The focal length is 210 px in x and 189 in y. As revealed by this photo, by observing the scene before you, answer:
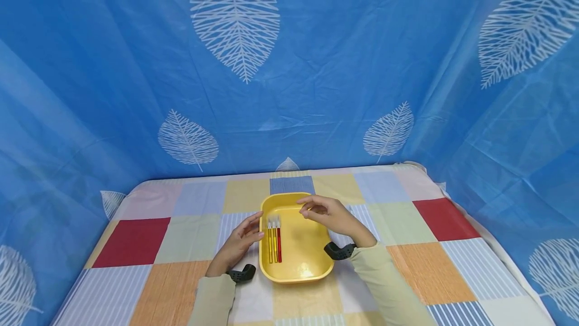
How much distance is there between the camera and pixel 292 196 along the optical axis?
1.972 feet

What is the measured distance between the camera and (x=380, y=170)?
74.6 cm

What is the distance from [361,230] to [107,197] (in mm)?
694

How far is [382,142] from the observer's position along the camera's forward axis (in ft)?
2.291

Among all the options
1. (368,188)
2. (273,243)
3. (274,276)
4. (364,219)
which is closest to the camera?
(274,276)

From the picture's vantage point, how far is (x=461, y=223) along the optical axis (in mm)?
587

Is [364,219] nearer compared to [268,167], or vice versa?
[364,219]

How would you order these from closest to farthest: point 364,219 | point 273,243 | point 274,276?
1. point 274,276
2. point 273,243
3. point 364,219

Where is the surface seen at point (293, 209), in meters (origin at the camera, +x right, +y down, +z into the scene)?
(0.017, 0.146, 0.603)

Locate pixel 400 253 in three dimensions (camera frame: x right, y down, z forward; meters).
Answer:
(0.282, 0.251, 0.530)

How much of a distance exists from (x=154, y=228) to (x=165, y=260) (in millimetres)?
114

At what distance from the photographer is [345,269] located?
0.498m

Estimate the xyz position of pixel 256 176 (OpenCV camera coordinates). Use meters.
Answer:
(-0.108, 0.050, 0.731)

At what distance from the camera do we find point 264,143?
668 mm

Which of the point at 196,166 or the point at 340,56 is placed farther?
the point at 196,166

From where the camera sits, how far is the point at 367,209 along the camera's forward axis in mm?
628

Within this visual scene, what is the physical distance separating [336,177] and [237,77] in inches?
18.25

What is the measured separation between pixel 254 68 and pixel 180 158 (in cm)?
39.3

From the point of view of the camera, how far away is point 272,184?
2.328ft

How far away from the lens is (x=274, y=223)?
1.924 ft

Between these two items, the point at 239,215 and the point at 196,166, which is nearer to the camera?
the point at 239,215

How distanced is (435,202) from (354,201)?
0.240 meters

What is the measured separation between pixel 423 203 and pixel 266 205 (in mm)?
472
